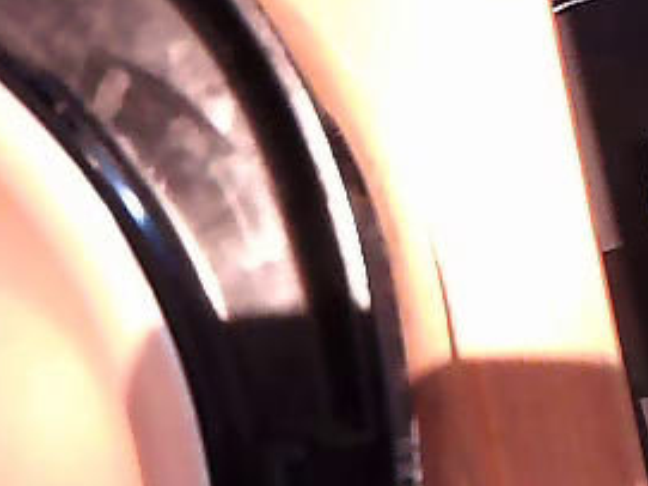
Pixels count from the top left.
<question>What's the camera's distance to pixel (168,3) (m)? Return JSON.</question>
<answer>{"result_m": 0.139}</answer>
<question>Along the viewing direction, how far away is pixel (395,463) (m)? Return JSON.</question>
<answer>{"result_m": 0.133}</answer>
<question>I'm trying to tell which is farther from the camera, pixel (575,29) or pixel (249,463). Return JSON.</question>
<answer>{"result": "pixel (575,29)"}</answer>
